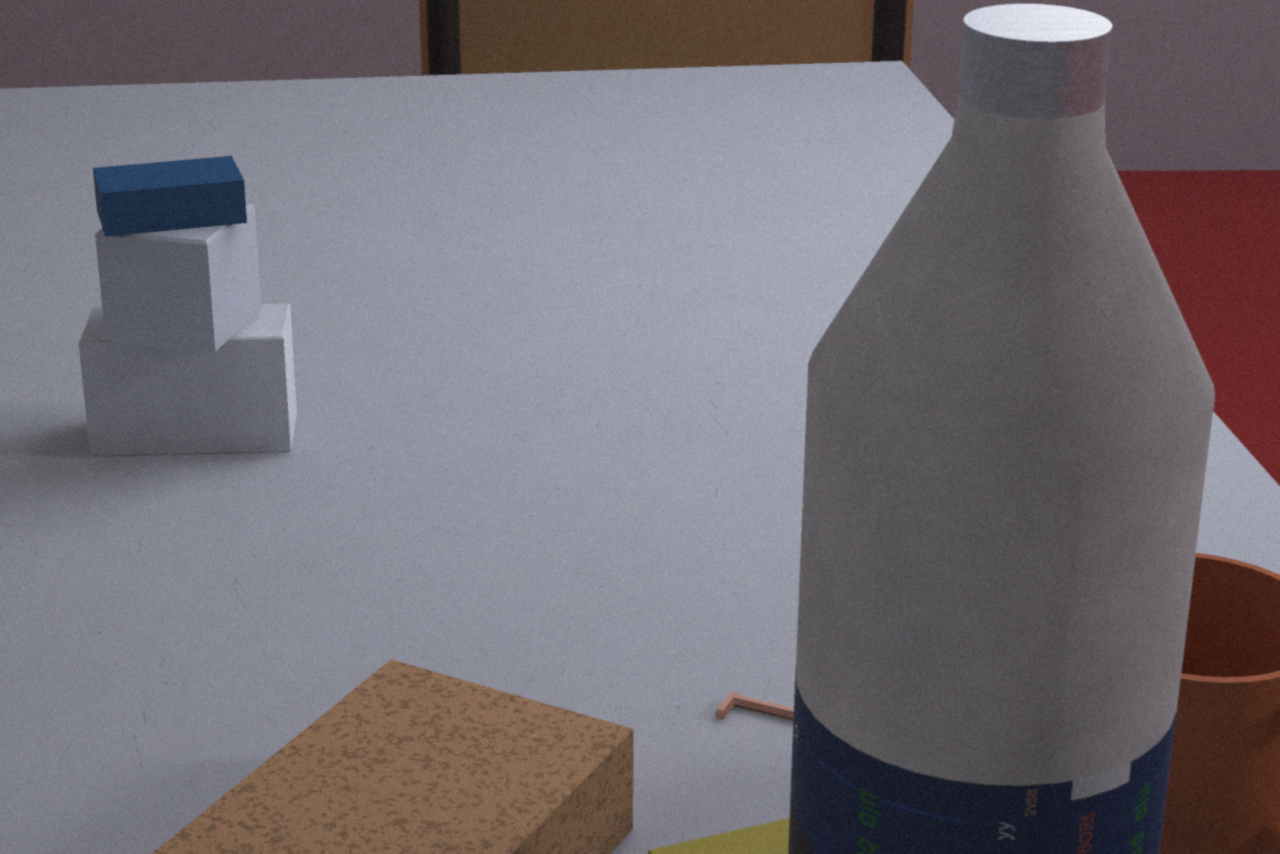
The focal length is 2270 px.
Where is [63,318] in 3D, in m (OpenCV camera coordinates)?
(-0.290, -0.055, 1.144)

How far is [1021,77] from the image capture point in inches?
17.93

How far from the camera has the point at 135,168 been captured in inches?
38.05

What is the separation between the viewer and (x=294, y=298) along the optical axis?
117.1 cm

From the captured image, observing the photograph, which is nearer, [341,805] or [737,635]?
[341,805]

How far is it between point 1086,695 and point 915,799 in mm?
45

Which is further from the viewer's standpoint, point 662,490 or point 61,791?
point 662,490

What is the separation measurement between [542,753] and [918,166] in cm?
74.2

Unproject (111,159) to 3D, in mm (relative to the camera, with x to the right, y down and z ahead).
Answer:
(-320, -162, 1379)

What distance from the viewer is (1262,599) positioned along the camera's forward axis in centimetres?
74.6

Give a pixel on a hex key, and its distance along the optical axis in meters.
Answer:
[753,706], 0.808 meters

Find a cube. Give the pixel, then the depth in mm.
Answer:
(179, 285), 952 mm

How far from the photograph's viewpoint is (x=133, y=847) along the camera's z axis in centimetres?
73.2

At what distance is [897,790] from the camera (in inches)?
19.64

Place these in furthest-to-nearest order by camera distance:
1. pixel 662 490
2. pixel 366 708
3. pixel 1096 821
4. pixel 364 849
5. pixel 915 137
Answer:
pixel 915 137, pixel 662 490, pixel 366 708, pixel 364 849, pixel 1096 821

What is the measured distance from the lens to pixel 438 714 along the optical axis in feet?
2.40

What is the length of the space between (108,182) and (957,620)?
0.57 meters

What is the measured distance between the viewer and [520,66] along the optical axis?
194.6 cm

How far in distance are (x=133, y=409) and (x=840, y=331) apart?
564 mm
